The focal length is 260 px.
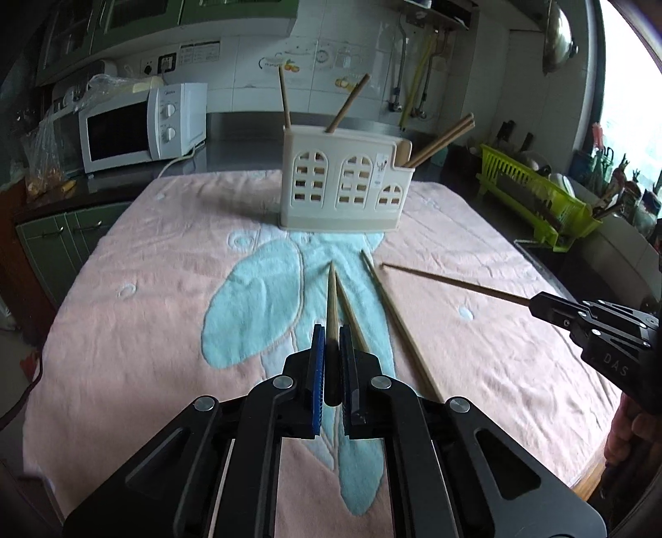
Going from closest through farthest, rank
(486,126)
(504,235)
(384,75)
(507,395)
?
(507,395) < (504,235) < (384,75) < (486,126)

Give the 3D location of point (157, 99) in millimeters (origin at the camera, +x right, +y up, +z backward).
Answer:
(-512, 488, -487)

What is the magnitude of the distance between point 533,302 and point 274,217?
14.21 inches

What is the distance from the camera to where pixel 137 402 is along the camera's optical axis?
139mm

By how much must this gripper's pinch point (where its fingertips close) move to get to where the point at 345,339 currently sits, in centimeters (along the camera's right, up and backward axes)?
(0.5, 0.3, 2.2)

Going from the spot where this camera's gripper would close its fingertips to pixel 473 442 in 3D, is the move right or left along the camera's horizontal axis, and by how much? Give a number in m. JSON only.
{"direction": "right", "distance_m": 0.037}

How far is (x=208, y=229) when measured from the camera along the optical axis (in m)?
0.338

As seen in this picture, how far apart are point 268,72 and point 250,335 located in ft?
3.477

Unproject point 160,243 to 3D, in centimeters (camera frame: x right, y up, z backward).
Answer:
(-24.2, 3.3, -29.6)

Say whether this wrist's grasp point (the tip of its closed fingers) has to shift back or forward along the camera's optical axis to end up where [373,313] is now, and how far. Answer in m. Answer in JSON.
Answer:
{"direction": "forward", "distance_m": 0.135}

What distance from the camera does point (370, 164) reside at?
0.323 metres

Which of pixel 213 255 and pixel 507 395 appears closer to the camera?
pixel 507 395

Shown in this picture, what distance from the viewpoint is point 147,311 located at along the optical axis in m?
0.210

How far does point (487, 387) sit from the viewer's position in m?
0.202

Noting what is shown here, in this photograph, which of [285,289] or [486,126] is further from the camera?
[486,126]

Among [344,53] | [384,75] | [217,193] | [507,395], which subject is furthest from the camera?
[384,75]

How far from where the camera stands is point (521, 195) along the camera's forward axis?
613mm

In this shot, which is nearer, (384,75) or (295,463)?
(295,463)

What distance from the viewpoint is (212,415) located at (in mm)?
60

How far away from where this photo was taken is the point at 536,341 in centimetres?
25.2

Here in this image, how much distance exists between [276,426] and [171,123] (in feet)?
2.701

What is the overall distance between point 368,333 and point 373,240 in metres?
0.174

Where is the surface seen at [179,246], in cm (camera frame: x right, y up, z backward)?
(-20.7, 2.8, -29.7)

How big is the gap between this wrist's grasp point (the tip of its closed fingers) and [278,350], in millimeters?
104

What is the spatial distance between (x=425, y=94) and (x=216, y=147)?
37.58 inches

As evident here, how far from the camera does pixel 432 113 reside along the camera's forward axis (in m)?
1.035

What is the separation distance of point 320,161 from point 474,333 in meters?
0.284
